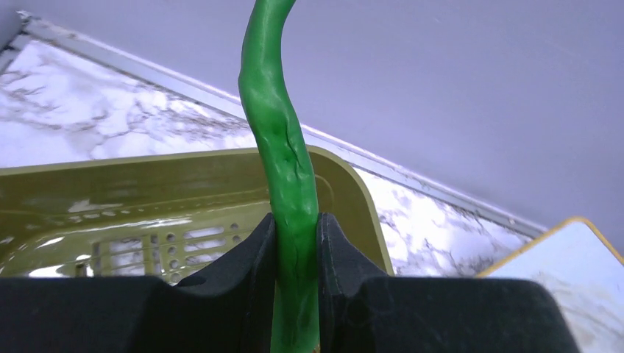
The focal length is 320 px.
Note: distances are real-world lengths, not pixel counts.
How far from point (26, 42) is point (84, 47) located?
0.211ft

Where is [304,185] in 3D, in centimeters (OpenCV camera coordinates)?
(-0.4, 0.2, 12.1)

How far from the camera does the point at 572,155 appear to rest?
1.457 feet

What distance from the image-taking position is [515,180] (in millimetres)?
536

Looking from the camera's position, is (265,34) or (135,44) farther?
(135,44)

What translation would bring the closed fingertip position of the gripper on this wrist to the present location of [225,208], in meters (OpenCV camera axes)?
(-0.109, 0.018, 0.267)

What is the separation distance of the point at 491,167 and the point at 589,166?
0.125 metres

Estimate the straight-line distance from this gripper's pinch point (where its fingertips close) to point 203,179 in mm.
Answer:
228

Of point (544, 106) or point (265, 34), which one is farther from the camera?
point (544, 106)

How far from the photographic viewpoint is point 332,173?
0.342 m

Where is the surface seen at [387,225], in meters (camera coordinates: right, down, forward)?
(0.118, 0.073, 0.520)

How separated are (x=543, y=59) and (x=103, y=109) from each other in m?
0.526

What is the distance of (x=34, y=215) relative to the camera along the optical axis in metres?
0.316

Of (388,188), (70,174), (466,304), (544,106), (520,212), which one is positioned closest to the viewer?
(466,304)

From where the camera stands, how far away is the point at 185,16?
0.380 metres

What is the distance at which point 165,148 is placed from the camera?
436 millimetres

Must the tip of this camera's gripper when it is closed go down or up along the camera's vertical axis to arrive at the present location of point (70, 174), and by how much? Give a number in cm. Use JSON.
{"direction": "up", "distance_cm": 2.3}

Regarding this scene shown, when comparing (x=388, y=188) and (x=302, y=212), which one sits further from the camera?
(x=388, y=188)

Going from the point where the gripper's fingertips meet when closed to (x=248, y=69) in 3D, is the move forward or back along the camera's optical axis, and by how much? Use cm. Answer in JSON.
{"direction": "back", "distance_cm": 3.8}

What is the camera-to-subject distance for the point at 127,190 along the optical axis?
0.334 metres

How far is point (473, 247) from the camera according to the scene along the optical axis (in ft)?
1.861

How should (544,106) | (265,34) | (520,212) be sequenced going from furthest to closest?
(520,212), (544,106), (265,34)

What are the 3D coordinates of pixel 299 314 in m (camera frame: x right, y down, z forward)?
(-0.006, 0.052, 0.123)

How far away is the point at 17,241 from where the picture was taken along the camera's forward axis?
327 millimetres

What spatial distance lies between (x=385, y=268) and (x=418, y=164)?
11.84 inches

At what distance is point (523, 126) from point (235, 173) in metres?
0.371

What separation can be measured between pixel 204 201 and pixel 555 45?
413mm
